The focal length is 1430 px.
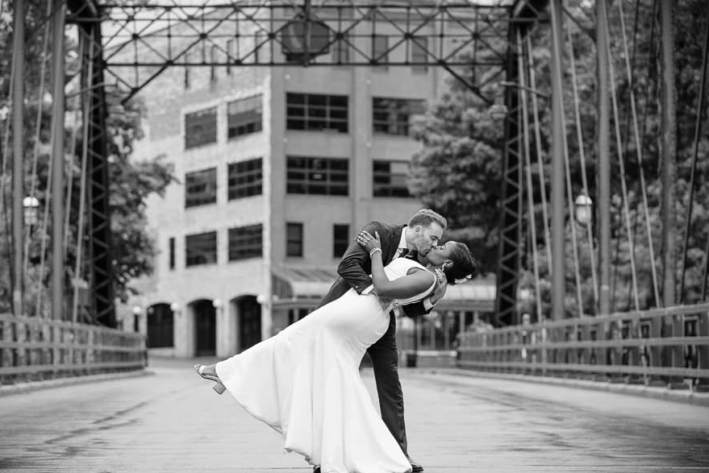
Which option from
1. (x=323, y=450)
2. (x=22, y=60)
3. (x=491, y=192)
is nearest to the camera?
(x=323, y=450)

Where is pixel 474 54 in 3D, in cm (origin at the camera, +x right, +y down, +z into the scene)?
(302, -458, 3593)

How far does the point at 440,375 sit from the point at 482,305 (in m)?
25.3

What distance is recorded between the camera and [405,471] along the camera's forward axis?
28.5 ft

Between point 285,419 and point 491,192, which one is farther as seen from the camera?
point 491,192

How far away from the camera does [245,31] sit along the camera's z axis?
6731 cm

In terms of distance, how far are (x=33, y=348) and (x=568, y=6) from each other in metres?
24.5

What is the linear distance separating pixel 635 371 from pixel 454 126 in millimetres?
25682

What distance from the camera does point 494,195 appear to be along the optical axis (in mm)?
45479

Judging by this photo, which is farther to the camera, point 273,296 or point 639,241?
point 273,296

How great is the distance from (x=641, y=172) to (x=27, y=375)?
436 inches

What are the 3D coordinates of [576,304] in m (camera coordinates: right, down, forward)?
(6.23, 1.90, 40.16)

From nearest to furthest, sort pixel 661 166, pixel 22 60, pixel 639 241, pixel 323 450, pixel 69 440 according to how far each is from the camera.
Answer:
pixel 323 450 < pixel 69 440 < pixel 661 166 < pixel 22 60 < pixel 639 241

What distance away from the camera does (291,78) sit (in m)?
65.5

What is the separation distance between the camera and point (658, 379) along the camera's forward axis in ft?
69.5

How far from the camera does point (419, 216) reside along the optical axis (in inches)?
344

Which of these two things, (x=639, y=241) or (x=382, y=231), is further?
(x=639, y=241)

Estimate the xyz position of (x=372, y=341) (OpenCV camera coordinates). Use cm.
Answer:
(11, 64, 874)

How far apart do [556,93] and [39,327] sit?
12532mm

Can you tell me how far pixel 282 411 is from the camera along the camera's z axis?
334 inches

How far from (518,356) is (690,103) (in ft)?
23.9

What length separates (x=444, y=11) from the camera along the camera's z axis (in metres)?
34.3

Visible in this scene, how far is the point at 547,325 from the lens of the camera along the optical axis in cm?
2975
